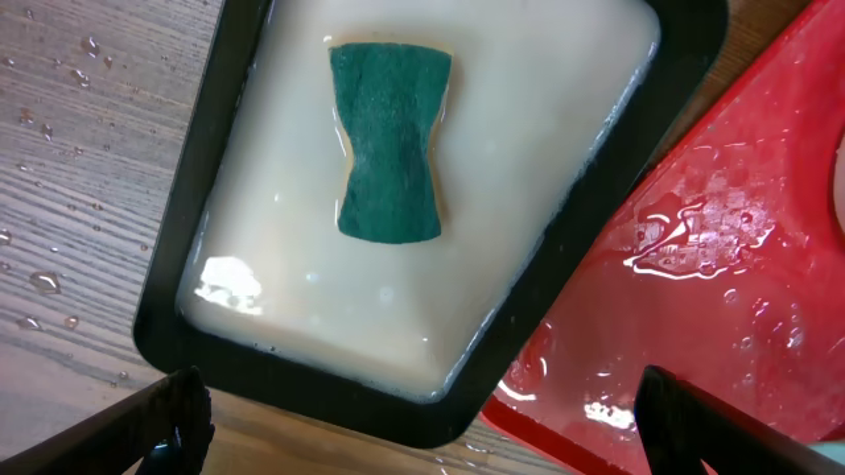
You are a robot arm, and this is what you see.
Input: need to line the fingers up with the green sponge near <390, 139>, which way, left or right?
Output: Pretty sure it's left.
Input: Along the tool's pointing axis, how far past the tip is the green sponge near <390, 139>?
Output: 13.4 cm or so.
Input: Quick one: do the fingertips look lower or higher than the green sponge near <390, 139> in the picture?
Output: The fingertips are lower in the picture.
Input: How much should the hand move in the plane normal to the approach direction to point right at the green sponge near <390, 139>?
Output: You'd move 1.6 cm to the left and 2.5 cm up.
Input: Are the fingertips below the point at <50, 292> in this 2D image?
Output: Yes.
